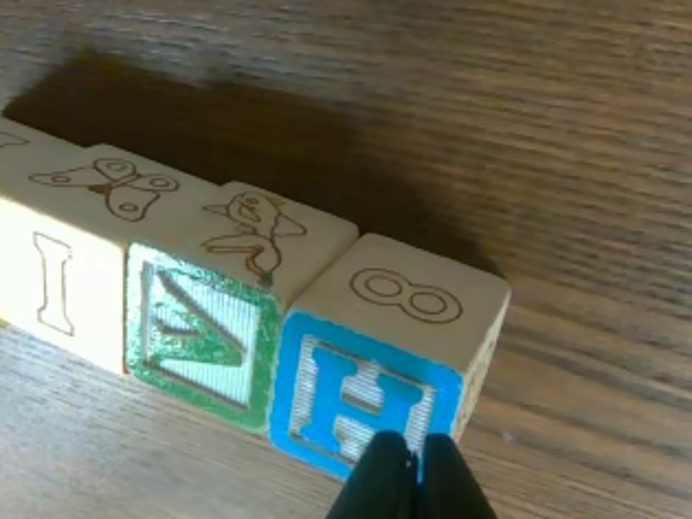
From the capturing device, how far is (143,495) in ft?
0.675

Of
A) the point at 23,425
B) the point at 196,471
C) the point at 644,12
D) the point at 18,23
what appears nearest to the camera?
the point at 644,12

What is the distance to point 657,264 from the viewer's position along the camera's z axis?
117mm

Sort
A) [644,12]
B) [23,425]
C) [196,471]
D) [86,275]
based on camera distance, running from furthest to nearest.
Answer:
[23,425] → [196,471] → [86,275] → [644,12]

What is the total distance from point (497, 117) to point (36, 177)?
0.284ft

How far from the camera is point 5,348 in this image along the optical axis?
206 mm

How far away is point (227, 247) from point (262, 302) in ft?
0.044

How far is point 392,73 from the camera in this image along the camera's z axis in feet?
0.406

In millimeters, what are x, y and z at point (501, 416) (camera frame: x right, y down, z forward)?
(32, 31, 143)

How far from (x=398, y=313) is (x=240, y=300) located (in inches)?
1.00

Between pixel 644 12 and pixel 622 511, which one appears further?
pixel 622 511

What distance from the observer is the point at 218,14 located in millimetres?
134

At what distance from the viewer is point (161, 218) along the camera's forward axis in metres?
0.130

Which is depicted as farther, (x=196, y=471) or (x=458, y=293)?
(x=196, y=471)

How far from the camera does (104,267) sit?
12.7 centimetres

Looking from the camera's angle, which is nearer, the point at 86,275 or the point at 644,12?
the point at 644,12

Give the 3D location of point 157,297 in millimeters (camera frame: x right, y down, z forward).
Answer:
(-32, 6, 125)

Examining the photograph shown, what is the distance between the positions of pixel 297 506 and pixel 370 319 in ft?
0.283

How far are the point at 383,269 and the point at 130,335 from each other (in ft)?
0.153

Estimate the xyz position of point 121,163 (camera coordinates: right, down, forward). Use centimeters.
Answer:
(-4.5, -1.9, 14.7)

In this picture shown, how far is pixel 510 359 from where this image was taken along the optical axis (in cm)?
13.7

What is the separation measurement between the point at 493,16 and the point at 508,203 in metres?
0.032

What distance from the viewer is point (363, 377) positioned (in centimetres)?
11.2
